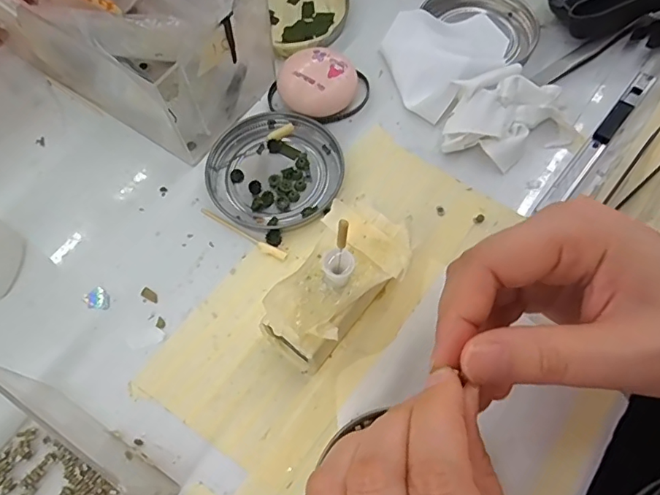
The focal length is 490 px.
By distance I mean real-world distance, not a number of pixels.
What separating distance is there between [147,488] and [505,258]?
0.187m

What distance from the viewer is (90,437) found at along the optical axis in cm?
23.4

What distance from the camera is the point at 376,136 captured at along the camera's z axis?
308mm

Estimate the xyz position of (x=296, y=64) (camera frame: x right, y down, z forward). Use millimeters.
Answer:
(-21, -112, 303)

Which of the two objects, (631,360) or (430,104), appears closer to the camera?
(631,360)

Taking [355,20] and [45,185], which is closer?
[45,185]

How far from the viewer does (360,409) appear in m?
0.239

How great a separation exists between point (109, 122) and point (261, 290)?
0.156 meters

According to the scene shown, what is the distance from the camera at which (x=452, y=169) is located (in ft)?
0.966

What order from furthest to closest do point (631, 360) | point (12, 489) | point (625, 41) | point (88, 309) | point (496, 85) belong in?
point (625, 41) > point (496, 85) > point (88, 309) > point (12, 489) > point (631, 360)

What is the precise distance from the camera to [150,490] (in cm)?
22.4

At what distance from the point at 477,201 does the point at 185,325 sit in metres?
0.177

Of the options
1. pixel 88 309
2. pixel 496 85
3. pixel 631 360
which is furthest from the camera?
pixel 496 85

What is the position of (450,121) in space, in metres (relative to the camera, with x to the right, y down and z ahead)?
(0.071, -0.074, 0.292)

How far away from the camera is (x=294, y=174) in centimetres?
29.5

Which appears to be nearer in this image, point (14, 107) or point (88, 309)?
point (88, 309)

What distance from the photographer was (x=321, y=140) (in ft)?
1.005

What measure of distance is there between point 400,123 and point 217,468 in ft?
0.723

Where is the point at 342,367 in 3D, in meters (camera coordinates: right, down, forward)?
(0.006, 0.060, 0.248)

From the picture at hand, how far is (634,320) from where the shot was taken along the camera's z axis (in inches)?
6.56

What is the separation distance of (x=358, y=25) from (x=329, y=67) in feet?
0.208

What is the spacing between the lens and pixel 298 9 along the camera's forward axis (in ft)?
1.168

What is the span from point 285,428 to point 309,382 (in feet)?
0.080
